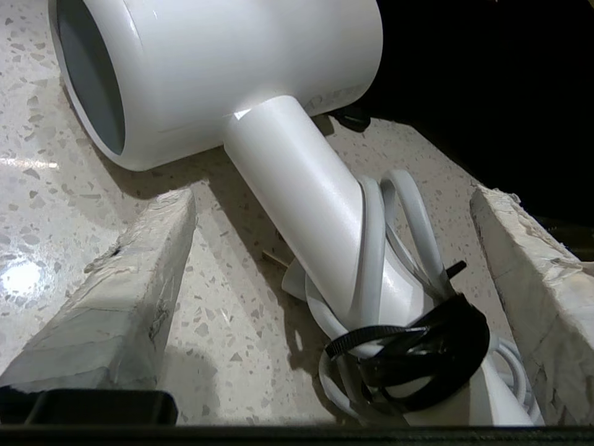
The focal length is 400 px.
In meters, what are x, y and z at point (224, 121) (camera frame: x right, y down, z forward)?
(-0.049, -0.068, 0.268)

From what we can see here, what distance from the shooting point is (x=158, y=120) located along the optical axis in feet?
0.79

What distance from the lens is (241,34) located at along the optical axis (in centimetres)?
24.6

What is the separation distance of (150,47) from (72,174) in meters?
0.14

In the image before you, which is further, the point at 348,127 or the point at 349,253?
the point at 348,127

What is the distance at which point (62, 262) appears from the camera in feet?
0.92

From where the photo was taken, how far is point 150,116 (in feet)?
0.78

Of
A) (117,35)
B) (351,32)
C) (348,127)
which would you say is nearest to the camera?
(117,35)

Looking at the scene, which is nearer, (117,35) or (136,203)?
(117,35)

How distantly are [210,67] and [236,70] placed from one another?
18 mm

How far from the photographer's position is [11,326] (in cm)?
25.2

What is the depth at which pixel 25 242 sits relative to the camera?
0.28m

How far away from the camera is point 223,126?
0.27 m

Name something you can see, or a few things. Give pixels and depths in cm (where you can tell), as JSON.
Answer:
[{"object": "black strap", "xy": [419, 353]}, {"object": "small white hair dryer", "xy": [228, 67], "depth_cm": 24.8}]

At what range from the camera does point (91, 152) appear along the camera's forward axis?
0.32 metres

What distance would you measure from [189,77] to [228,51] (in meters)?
0.03

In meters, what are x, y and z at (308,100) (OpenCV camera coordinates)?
(0.009, -0.093, 0.304)

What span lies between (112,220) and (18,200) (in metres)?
0.06
